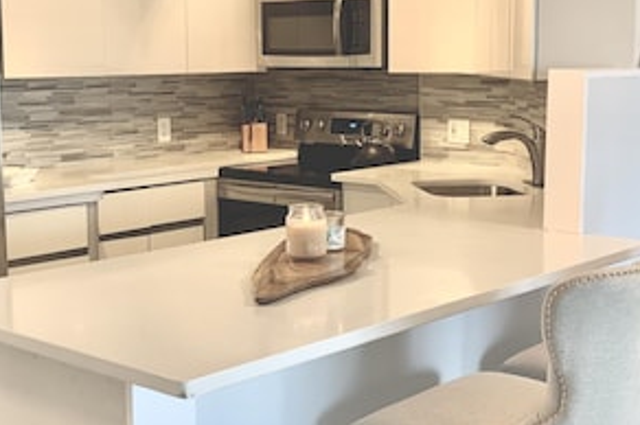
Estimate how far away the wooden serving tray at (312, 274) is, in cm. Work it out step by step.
Edge pixels: (251, 281), (373, 239)
Real size ≈ 27.5 cm
Size in the image = √((373 − 251)² + (281 − 239)²) = 129 px
Focal length ≈ 1070 px
Distance = focal length × real size / size in the image = 1070 × 27.5 / 129 = 228.1 cm
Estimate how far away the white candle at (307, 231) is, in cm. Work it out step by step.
Edge pixels: (306, 202), (306, 260)
Real size ≈ 13.1 cm
Size in the image = 260 − 202 = 58 px
Distance = focal length × real size / size in the image = 1070 × 13.1 / 58 = 241.7 cm
